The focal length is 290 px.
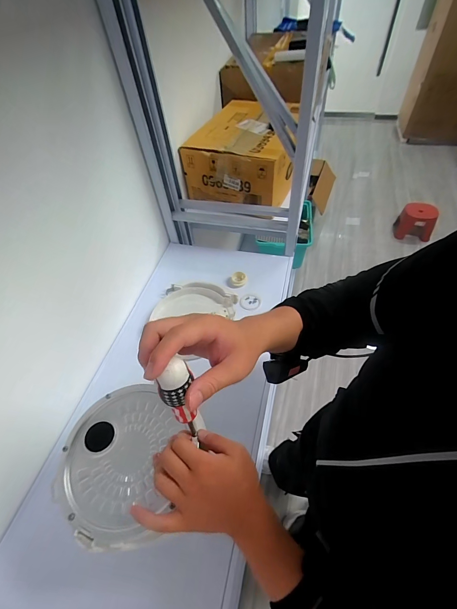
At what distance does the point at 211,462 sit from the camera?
1.126 feet

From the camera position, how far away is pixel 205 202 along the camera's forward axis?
94.2 cm

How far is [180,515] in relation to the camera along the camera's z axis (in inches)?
13.24

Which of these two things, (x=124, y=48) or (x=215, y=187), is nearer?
(x=124, y=48)

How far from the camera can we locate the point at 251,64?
0.643 meters

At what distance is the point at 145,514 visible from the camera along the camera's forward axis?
0.332 meters

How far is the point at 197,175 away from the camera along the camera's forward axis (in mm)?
1031

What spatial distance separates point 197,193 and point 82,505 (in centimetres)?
92.9

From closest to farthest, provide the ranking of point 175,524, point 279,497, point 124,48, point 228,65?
point 175,524 → point 124,48 → point 228,65 → point 279,497

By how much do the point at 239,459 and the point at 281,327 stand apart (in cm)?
17.3

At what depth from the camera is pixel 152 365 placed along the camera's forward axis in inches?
9.51

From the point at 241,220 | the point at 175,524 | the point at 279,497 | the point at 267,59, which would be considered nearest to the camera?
the point at 175,524

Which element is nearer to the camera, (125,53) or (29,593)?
(29,593)

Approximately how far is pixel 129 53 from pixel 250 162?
15.74 inches

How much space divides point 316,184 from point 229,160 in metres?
1.953

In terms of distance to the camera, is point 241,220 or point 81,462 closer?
point 81,462

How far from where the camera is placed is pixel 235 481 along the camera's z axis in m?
0.344

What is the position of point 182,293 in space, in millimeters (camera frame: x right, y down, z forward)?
(-130, -31, 810)

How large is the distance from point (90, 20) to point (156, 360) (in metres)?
0.687

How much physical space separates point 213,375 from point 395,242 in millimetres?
2629

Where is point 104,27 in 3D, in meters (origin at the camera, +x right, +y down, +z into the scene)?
(-0.244, -0.544, 0.567)

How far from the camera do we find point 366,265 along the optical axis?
2.352m

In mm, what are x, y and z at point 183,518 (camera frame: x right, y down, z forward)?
(-52, 248, 335)
